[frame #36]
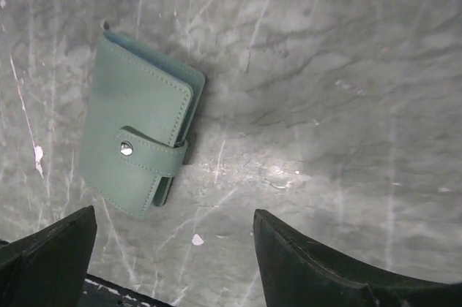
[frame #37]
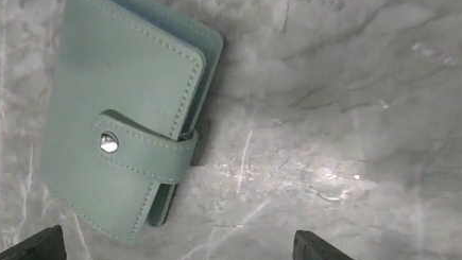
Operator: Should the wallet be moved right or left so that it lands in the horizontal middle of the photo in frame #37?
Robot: Right
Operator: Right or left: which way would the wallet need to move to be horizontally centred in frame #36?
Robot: Right
